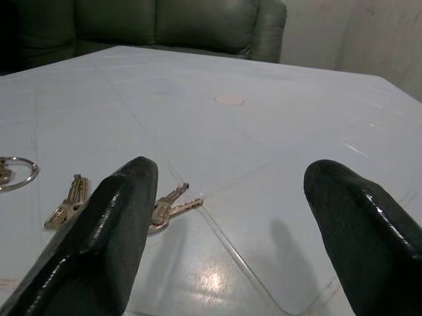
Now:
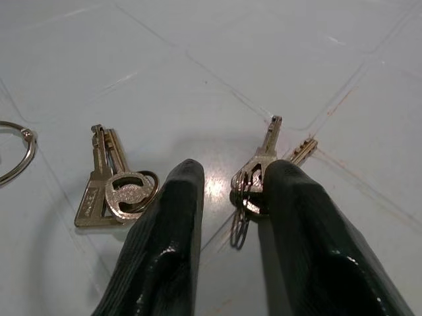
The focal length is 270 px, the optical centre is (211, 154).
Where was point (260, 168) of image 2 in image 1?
[157, 207]
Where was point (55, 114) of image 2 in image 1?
[56, 161]
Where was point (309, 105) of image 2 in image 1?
[214, 181]
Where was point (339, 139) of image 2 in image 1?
[220, 203]
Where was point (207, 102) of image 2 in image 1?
hidden
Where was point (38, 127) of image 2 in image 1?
[43, 166]
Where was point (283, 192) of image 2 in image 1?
on the gripper
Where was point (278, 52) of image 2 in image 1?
[215, 149]
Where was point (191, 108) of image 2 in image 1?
hidden
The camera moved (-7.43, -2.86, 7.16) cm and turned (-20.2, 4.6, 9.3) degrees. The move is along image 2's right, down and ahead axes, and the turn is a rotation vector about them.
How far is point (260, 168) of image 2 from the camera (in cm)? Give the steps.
In image 1: (157, 207)
Lens distortion: small
Corrected for the turn = (157, 207) rotated by (20.2, -4.6, -9.3) degrees = (136, 121)
Disparity in x = 136 − 260 = -124 px
Pixels from centre = 136 − 211 = -75 px
Depth = (focal length × move right − pixels from centre × move ahead) / disparity = (270 × (-7.43) − (-75) × 7.16) / (-124) = (-2006.1 − (-537)) / (-124) = -1469.1 / (-124) = 11.8 cm
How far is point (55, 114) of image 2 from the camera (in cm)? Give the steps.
In image 1: (56, 161)
Lens distortion: small
Corrected for the turn = (56, 161) rotated by (20.2, -4.6, -9.3) degrees = (14, 91)
Disparity in x = 14 − 55 = -41 px
Pixels from centre = 14 − 211 = -197 px
Depth = (focal length × move right − pixels from centre × move ahead) / disparity = (270 × (-7.43) − (-197) × 7.16) / (-41) = (-2006.1 − (-1410.52)) / (-41) = -595.58 / (-41) = 14.5 cm
